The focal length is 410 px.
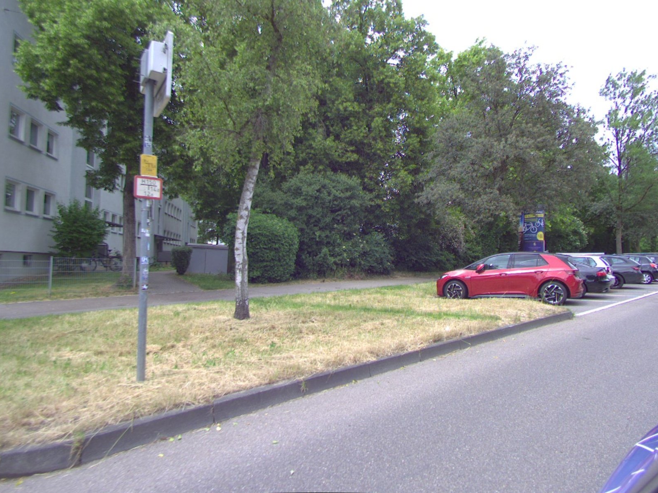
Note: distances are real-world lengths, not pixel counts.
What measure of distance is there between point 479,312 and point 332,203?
12.5m

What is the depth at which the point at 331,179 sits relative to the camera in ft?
67.8

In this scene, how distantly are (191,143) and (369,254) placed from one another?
14846mm

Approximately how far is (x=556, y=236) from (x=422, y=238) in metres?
19.5

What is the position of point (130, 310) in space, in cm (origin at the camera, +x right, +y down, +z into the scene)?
(-448, 139, 914)

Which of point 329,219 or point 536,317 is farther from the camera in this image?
point 329,219

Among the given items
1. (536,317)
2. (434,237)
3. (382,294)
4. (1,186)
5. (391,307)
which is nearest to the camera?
(536,317)

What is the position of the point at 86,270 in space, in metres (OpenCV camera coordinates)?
(-11.04, 1.08, 18.41)

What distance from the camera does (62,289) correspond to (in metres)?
13.3

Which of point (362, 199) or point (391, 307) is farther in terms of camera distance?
point (362, 199)

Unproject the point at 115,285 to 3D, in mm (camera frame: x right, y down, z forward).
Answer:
(-7257, 1283, 13768)

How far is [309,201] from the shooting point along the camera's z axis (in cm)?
1890

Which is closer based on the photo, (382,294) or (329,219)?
(382,294)

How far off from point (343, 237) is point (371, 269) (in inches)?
92.2

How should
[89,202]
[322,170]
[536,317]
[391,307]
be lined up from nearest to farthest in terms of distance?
1. [536,317]
2. [391,307]
3. [89,202]
4. [322,170]

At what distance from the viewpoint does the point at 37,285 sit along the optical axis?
14088 millimetres

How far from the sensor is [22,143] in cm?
1549

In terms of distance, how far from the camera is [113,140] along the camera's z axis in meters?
12.8

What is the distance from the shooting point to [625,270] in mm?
17396

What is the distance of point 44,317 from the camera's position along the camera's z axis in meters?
8.31

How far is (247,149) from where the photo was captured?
7463 mm

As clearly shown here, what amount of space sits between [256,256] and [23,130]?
10.0 metres

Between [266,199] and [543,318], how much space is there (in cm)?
1336
